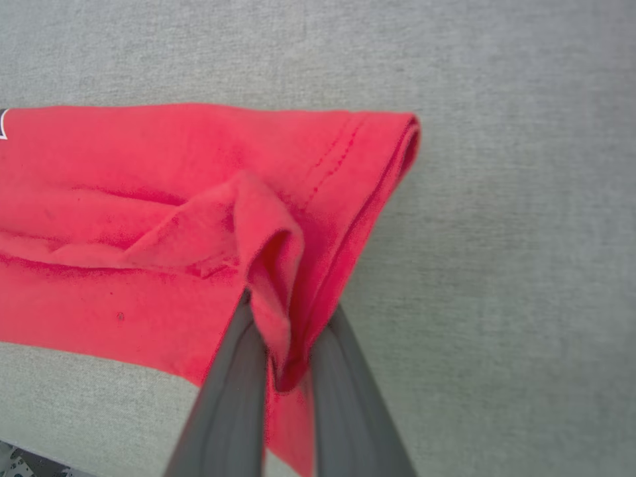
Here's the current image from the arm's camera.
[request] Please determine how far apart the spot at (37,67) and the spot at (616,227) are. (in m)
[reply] 0.325
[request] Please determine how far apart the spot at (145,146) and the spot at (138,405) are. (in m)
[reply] 0.139
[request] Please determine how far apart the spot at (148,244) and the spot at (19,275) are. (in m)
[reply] 0.104
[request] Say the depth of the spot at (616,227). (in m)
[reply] 0.135
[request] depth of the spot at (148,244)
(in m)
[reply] 0.146
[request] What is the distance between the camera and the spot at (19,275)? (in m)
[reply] 0.173
